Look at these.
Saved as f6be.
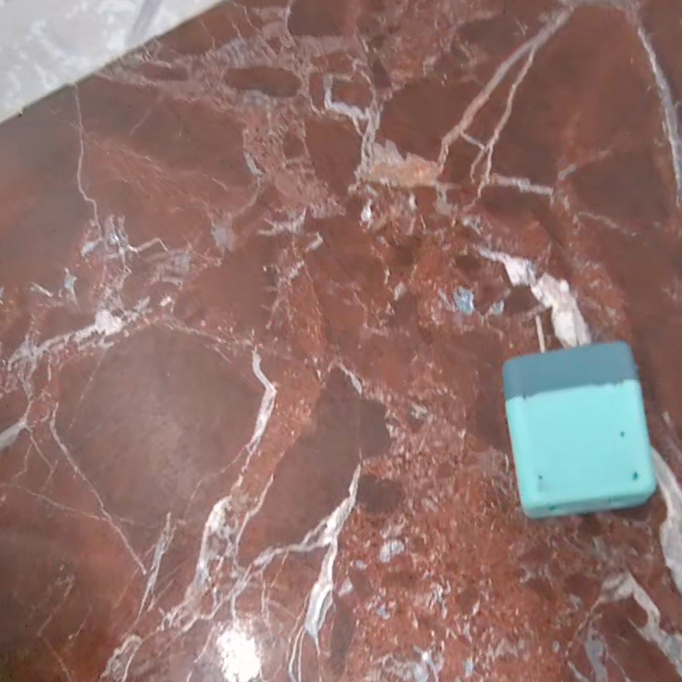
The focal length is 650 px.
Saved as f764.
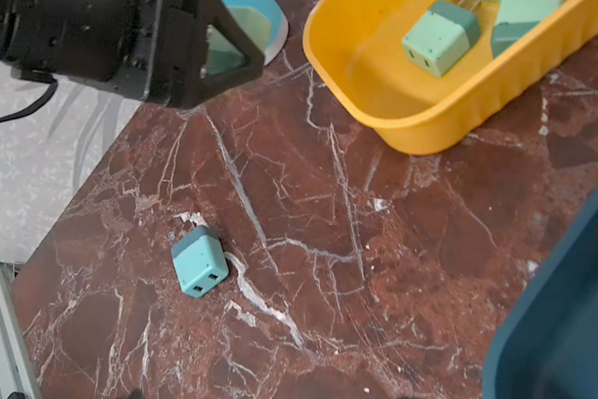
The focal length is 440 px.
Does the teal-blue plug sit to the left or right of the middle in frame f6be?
right

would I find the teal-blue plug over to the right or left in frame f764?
left

